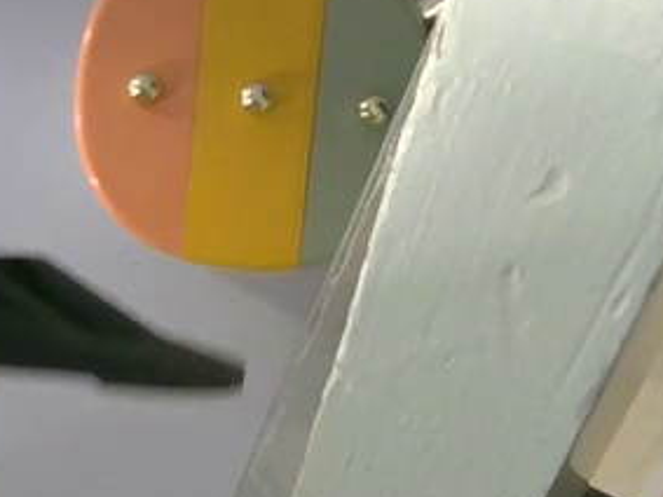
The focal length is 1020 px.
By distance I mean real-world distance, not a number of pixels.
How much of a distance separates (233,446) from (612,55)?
2.645 feet

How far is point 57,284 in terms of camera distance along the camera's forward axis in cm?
28.0

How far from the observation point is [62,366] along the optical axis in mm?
242

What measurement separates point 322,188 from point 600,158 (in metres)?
0.613

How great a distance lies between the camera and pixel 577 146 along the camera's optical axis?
82mm

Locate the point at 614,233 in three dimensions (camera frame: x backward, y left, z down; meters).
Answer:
(-0.082, -0.021, -0.001)

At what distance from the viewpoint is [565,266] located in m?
0.084

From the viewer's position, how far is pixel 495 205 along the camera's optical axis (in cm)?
8.5

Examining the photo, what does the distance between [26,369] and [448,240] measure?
0.578 feet

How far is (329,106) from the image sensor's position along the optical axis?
0.689 meters

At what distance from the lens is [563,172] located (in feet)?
0.272

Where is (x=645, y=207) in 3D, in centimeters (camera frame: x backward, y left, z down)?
(-8.1, -2.3, -0.3)

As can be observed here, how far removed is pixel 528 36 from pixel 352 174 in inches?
24.24

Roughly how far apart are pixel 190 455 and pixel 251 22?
1.221 ft

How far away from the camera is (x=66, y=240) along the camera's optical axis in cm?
80.9

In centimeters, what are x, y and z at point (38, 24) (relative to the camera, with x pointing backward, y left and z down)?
(-79.2, 23.2, -17.7)

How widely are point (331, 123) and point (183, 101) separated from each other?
0.099m

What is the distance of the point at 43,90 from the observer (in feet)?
2.611
